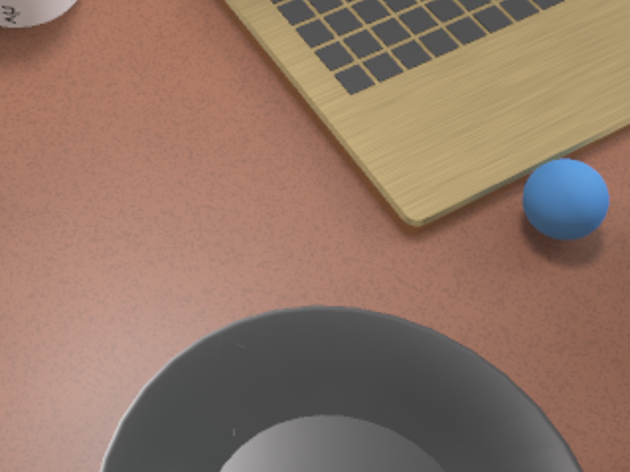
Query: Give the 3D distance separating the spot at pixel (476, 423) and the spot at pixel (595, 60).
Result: The distance is about 23.6 centimetres.
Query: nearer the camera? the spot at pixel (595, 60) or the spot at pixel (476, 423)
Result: It's the spot at pixel (476, 423).
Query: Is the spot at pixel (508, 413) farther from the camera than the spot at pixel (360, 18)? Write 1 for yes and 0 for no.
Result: 0
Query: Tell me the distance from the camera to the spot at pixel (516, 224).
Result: Somewhere near 59.3 centimetres.
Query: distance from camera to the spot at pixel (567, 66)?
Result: Its depth is about 64.0 centimetres.
